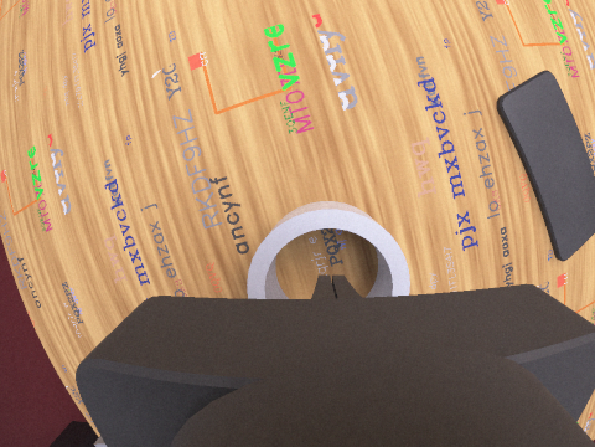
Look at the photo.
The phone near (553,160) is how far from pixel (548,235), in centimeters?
6.5 cm
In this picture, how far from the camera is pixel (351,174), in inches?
8.5 in
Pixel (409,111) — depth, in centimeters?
20.4 cm
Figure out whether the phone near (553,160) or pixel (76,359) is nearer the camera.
the phone near (553,160)
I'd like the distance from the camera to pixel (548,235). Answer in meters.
0.210 m
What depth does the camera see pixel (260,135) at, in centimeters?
21.4 cm
